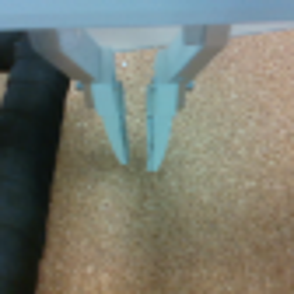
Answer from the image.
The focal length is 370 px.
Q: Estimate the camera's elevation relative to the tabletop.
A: Approximately 27.9 cm
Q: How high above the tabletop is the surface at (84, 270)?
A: Approximately 0.0 cm
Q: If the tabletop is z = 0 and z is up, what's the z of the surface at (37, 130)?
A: Approximately 15.5 cm
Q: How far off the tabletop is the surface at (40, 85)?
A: Approximately 15.8 cm
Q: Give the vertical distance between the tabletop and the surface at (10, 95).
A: Approximately 16.0 cm
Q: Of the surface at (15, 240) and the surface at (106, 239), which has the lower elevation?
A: The surface at (106, 239)
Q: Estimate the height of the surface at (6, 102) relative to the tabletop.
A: Approximately 16.0 cm
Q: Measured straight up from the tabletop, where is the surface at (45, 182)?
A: Approximately 14.7 cm
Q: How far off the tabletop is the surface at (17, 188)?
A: Approximately 15.7 cm
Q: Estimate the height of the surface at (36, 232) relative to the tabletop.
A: Approximately 14.7 cm
